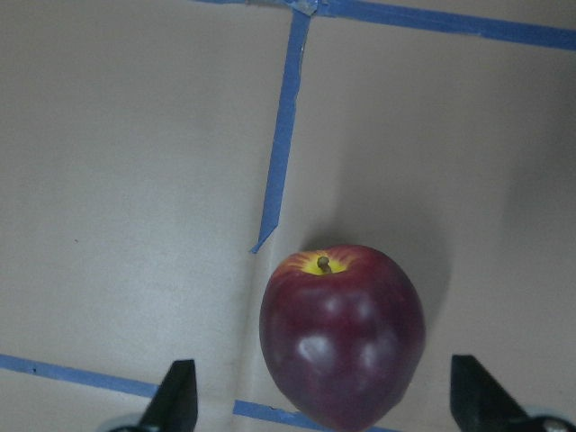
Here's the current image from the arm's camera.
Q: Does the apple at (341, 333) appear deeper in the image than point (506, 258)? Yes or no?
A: No.
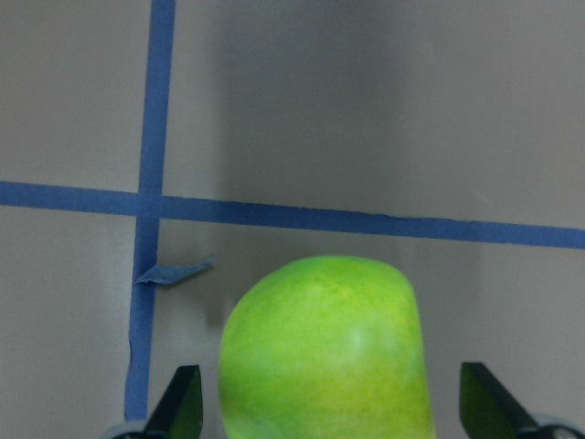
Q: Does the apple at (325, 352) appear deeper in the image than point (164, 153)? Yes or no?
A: No.
